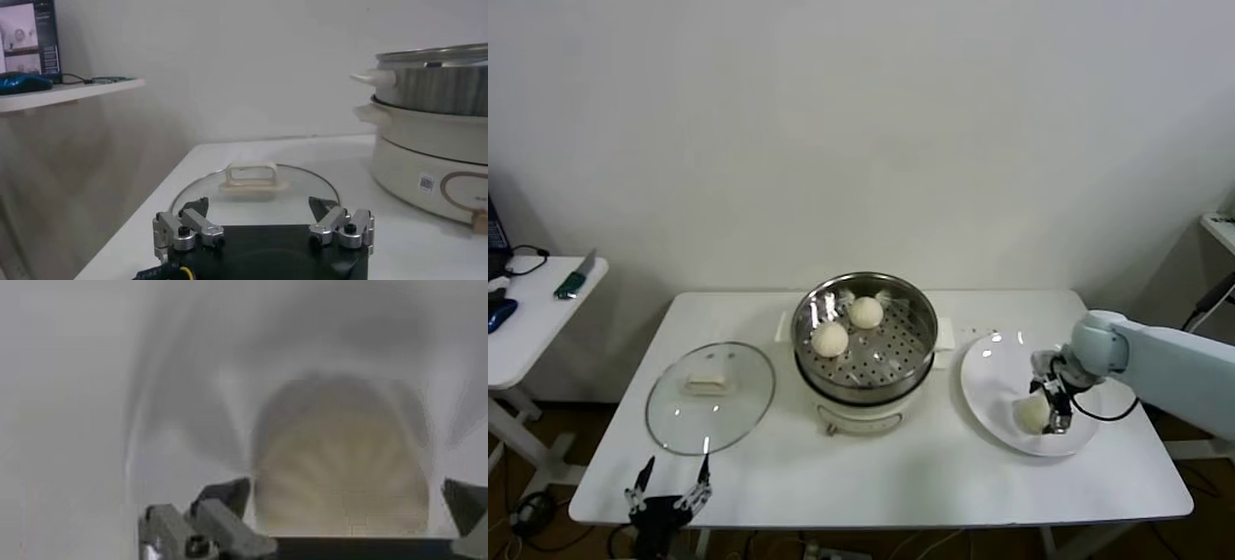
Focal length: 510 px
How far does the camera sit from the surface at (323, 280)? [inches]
8.9 in
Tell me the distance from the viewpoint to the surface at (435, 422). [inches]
9.4 in
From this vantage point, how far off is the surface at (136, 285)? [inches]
9.6 in
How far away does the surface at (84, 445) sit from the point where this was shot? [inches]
10.0 in
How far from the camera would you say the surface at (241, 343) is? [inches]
9.0 in
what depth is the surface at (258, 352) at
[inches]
9.1 in
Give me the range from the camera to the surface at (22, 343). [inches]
9.8 in
